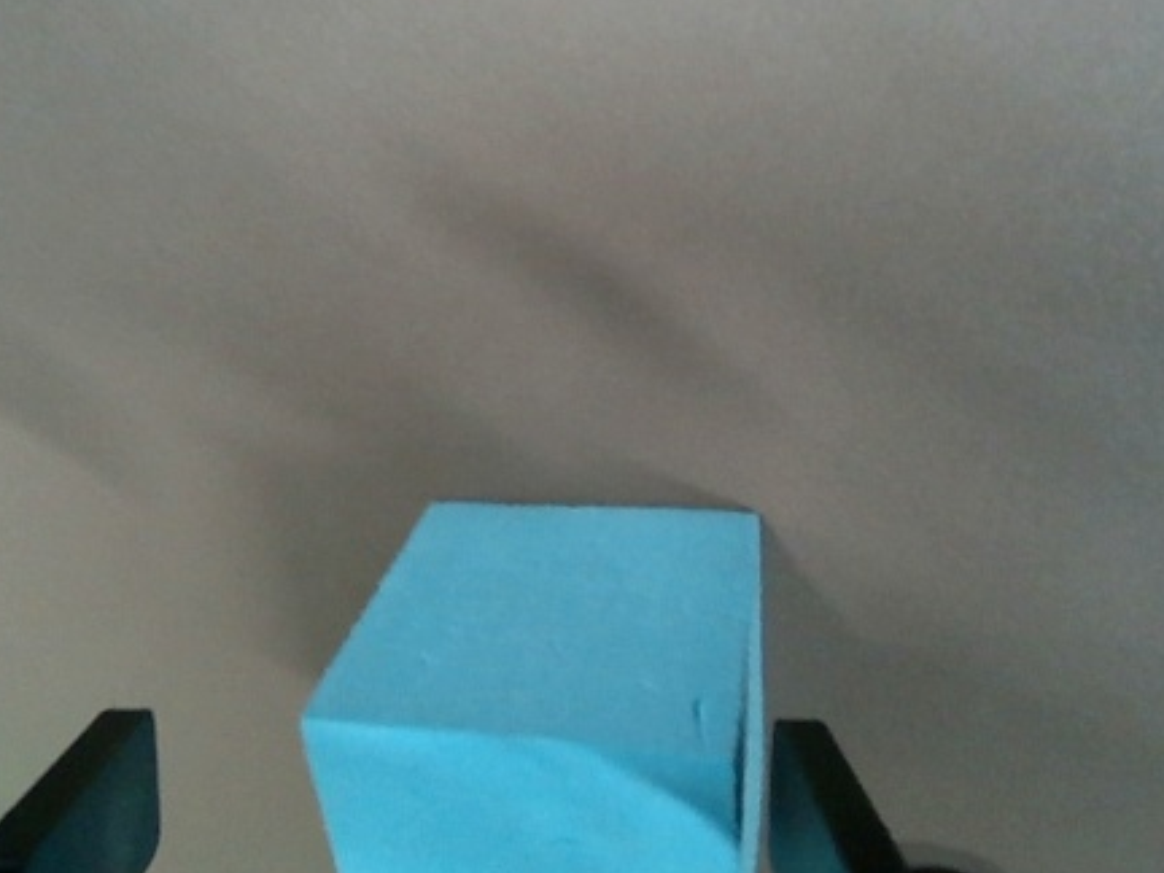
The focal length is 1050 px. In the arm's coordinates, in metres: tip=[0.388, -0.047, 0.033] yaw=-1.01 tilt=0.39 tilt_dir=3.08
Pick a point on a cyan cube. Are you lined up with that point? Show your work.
Cyan cube: at (551, 771)
Going straight down, the gripper lands at: (465, 772)
Offset right in the image ≈ 0.017 m
Offset up in the image ≈ 0.018 m
Image right, in the arm's axes = (cos(yaw), sin(yaw)) = (cos(-1.01), sin(-1.01)) = (0.532, -0.847)
Image up, in the arm's axes = (-sin(yaw), cos(yaw)) = (0.847, 0.532)
Move = offset right × image right + offset up × image up = 0.017 × (0.532, -0.847) + 0.018 × (0.847, 0.532) = (0.024, -0.005) m
Target = tip + move = (0.388, -0.047) + (0.024, -0.005) = (0.412, -0.052) m
Length of the move = √(0.024² + (-0.005)²) = 0.025 m
Lined up (within 0.02 m)? 0.025 ≥ 0.02, so no
